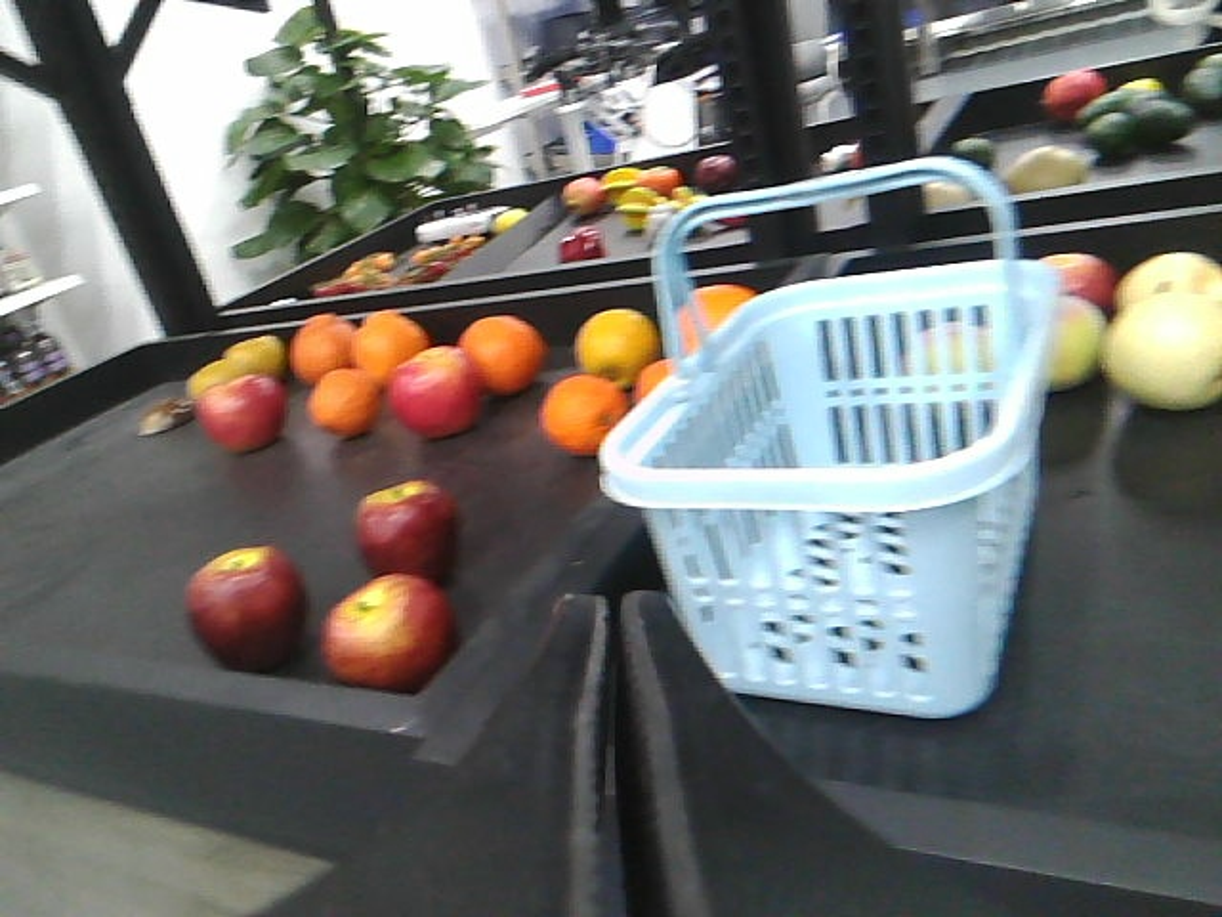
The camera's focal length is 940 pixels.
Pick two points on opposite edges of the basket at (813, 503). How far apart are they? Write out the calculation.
Physical size ~ 26.8 cm
Edges: (788, 697), (858, 171)
Size in pixels = sqrt((858 - 788)**2 + (697 - 171)**2) = 531 px
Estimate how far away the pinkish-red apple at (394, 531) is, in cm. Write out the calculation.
Physical size ~ 7.2 cm
Edges: (358, 531), (457, 531)
Size in pixels = 457 - 358 = 99 px
Depth = focal length * physical size / size in pixels = 940 * 7.2 / 99 = 68.4 cm
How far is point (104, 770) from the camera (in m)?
0.62
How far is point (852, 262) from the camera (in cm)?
97.0
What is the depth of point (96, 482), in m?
1.19
